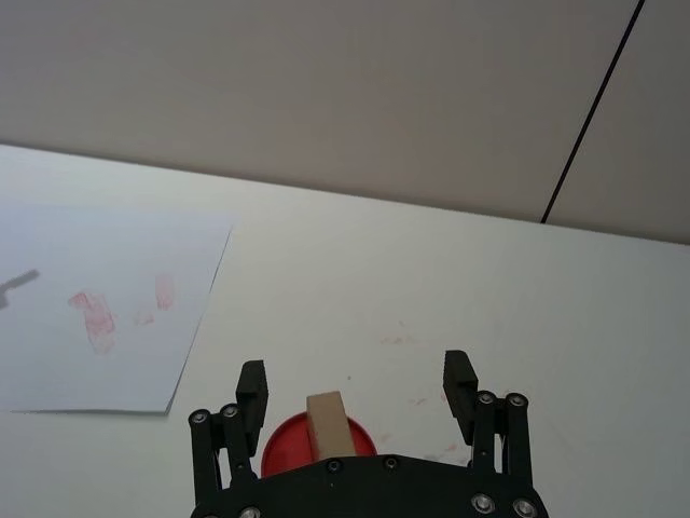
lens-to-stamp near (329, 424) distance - 21.6 centimetres.
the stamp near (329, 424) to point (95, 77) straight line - 39.3 centimetres.
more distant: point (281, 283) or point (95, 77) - Point (95, 77).
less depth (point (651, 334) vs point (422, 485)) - Point (422, 485).
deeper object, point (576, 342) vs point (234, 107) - Point (234, 107).
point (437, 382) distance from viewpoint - 28.5 centimetres.
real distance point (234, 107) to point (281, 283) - 18.5 centimetres.
